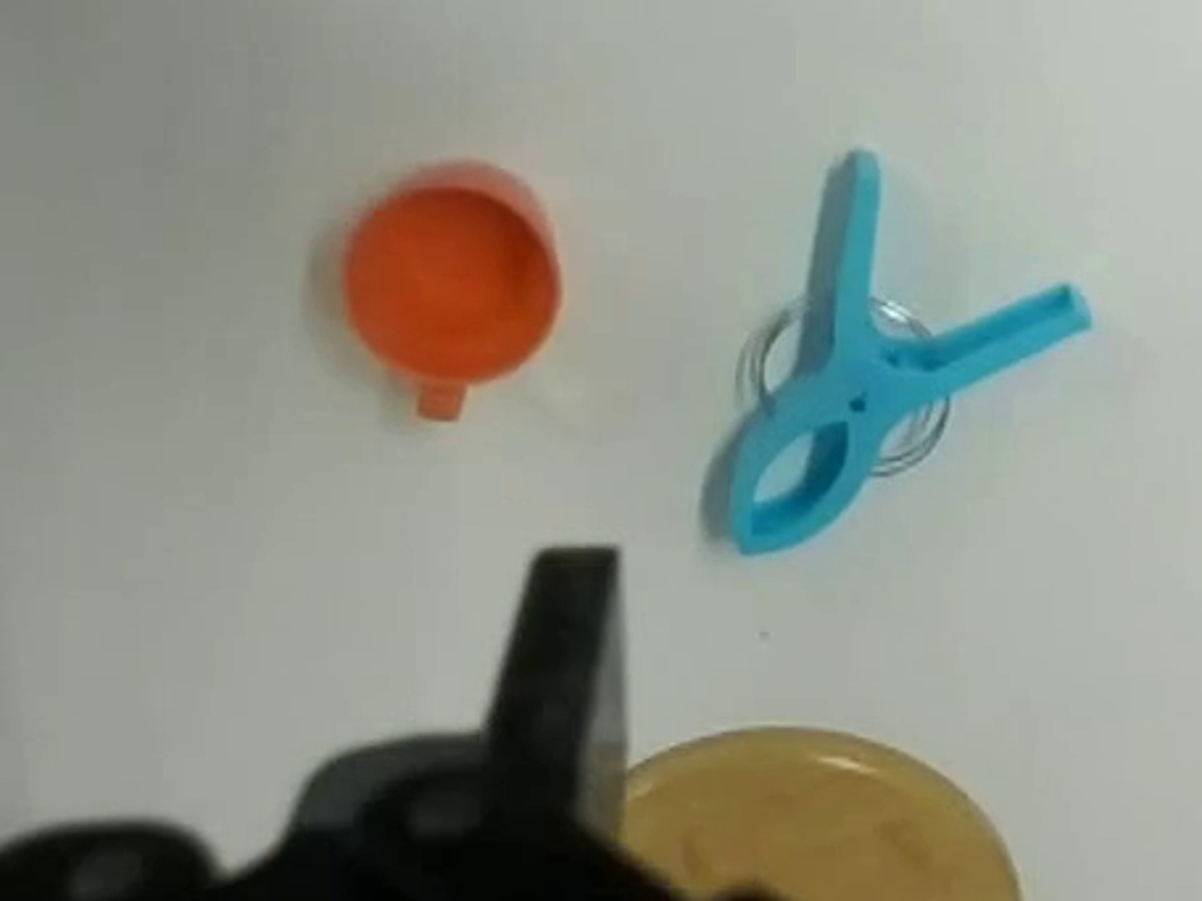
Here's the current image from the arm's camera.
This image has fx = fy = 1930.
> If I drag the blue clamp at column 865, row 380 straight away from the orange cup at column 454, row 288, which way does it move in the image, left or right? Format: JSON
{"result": "right"}
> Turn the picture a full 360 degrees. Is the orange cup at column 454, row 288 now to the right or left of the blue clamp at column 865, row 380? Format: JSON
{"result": "left"}
